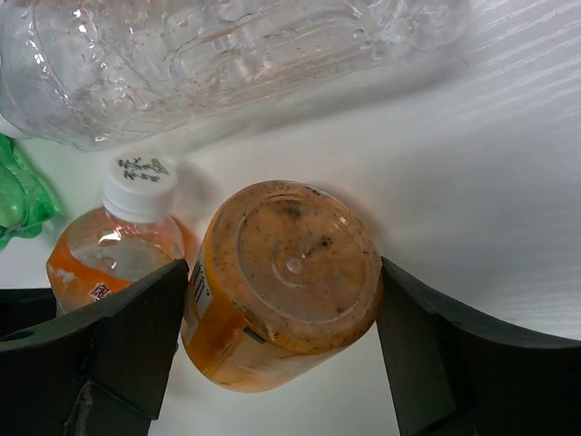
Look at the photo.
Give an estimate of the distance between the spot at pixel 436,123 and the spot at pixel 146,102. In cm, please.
About 14.2 centimeters
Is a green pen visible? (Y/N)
N
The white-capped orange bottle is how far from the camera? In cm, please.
About 18.0 centimeters
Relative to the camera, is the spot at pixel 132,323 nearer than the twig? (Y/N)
I don't see any twig in this image.
